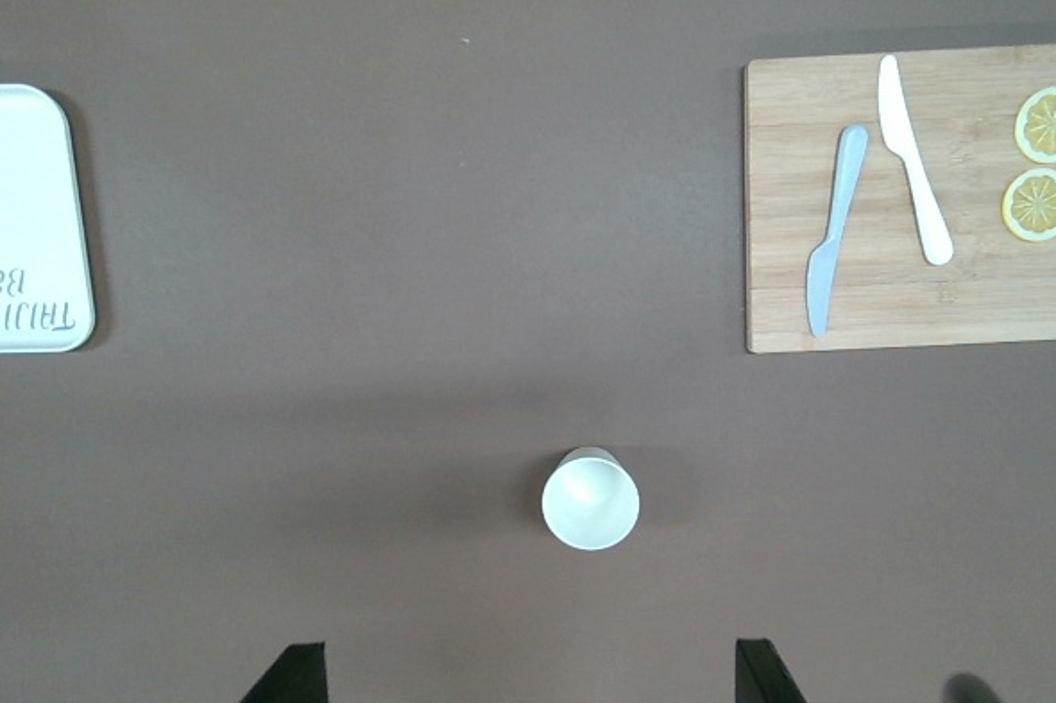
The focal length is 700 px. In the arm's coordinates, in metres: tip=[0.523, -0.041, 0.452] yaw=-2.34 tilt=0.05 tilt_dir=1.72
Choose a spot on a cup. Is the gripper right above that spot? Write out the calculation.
Cup: at (591, 499)
Going straight down, the gripper lands at: (574, 387)
Gap right in the image: about 0.015 m
Gap up in the image: about -0.084 m
Image right, in the arm's axes = (cos(yaw), sin(yaw)) = (cos(-2.34), sin(-2.34)) = (-0.696, -0.718)
Image up, in the arm's axes = (-sin(yaw), cos(yaw)) = (0.718, -0.696)
Move = gap right * image right + gap up * image up = 0.015 * (-0.696, -0.718) + (-0.084) * (0.718, -0.696) = (-0.071, 0.048) m
New position = tip + move = (0.523, -0.041) + (-0.071, 0.048) = (0.452, 0.007) m
Distance to move = sqrt((-0.071)^2 + 0.048^2) = 0.086 m
Lined up (within 0.02 m)? 0.086 >= 0.02, so no
